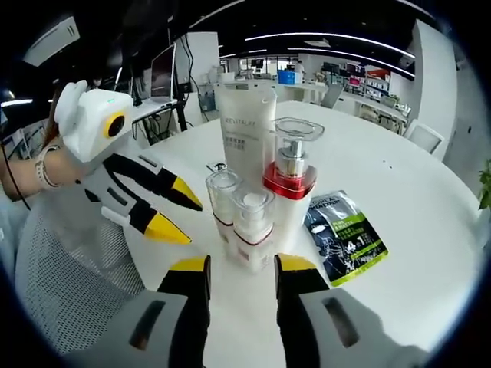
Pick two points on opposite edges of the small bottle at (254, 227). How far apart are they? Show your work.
True size: about 3.4 cm
Opposite edges: (233, 227), (273, 228)
Size in pixels = sqrt((273 - 233)^2 + (228 - 227)^2) = 40 px
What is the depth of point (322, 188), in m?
0.291
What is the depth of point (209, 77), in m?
3.328
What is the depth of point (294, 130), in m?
0.099
